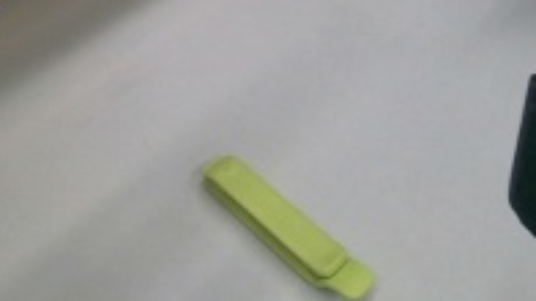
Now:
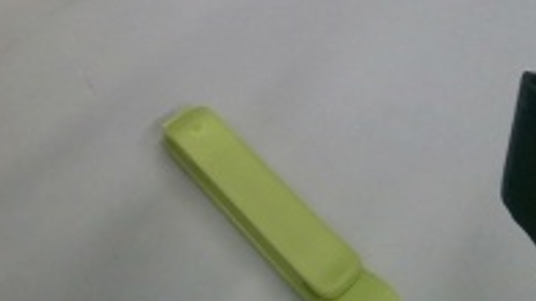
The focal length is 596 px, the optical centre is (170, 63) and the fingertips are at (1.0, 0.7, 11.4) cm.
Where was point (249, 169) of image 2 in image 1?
[266, 194]
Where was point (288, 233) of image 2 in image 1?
[295, 236]
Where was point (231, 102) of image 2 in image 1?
[252, 152]
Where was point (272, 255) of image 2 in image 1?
[283, 251]
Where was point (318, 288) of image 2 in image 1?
[317, 270]
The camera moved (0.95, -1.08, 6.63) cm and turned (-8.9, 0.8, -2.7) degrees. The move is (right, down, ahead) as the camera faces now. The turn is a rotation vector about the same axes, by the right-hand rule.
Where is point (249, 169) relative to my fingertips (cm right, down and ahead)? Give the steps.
Match in image 1: (266, 194)
Lens distortion: small
With the camera's turn undone = (266, 194) rotated by (8.9, -0.8, 2.7) degrees = (251, 103)
Disparity in y = 103 − 169 = -66 px
Pixels from centre = 103 − 63 = 40 px
Depth = (focal length × move down − pixels from centre × move ahead) / disparity = (596 × (-1.08) − 40 × 6.63) / (-66) = (-643.68 − 265.2) / (-66) = -908.88 / (-66) = 13.8 cm
Right of the camera = (x − centre x) × depth / focal length = (249 − 170) × 13.8 / 596 = 1.8 cm
Down from the camera = (y − centre y) × depth / focal length = (169 − 63) × 13.8 / 596 = 2.5 cm
Offset = (right, down, depth) − fingertips = (1.8, 2.5, 13.8) − (1.0, 0.7, 11.4) = (0.8, 1.8, 2.4) cm
Would closing now pinch that exact spot? no
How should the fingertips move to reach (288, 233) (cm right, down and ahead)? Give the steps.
Match in image 1: (295, 236)
Lens distortion: small
With the camera's turn undone = (295, 236) rotated by (8.9, -0.8, 2.7) degrees = (277, 144)
Disparity in y = 144 − 233 = -89 px
Pixels from centre = 144 − 63 = 81 px
Depth = (focal length × move down − pixels from centre × move ahead) / disparity = (596 × (-1.08) − 81 × 6.63) / (-89) = (-643.68 − 537.03) / (-89) = -1180.71 / (-89) = 13.3 cm
Right of the camera = (x − centre x) × depth / focal length = (288 − 170) × 13.3 / 596 = 2.6 cm
Down from the camera = (y − centre y) × depth / focal length = (233 − 63) × 13.3 / 596 = 3.8 cm
Offset = (right, down, depth) − fingertips = (2.6, 3.8, 13.3) − (1.0, 0.7, 11.4) = (1.6, 3.1, 1.9) cm
Would closing now pinch that exact spot? no
